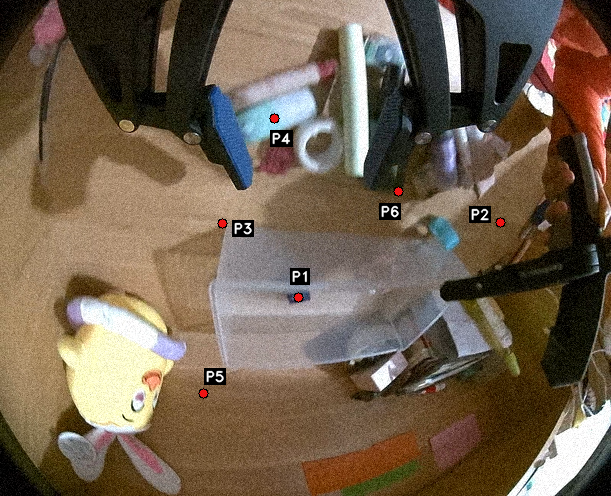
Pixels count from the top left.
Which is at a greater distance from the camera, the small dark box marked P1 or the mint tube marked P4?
the small dark box

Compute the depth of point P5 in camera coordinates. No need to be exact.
0.28 m

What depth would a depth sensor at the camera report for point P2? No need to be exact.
0.29 m

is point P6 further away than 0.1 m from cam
yes

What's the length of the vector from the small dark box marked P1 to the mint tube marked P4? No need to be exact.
0.20 m

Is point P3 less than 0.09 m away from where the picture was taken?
no

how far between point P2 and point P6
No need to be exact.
0.23 m

